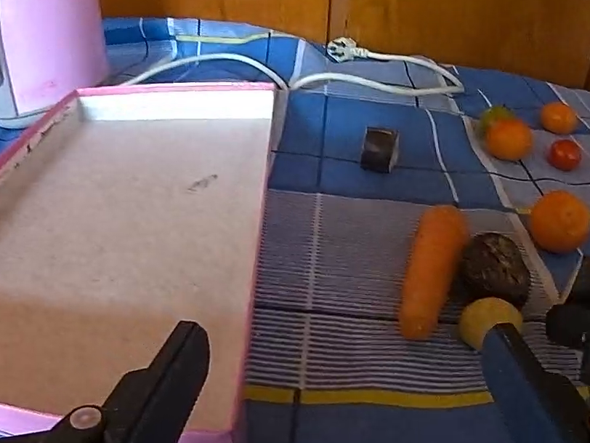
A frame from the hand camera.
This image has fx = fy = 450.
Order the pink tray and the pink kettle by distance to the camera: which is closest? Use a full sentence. In the depth comparison of the pink tray and the pink kettle, the closer one is the pink tray.
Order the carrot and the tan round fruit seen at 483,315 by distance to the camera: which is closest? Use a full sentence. In the depth comparison of the carrot and the tan round fruit seen at 483,315, the closer one is the tan round fruit.
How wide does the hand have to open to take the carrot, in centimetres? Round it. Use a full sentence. The real-world width of the carrot is close to 2cm.
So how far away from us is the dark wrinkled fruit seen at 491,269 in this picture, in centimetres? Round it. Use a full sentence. In camera coordinates, the dark wrinkled fruit seen at 491,269 has a depth of 20cm.
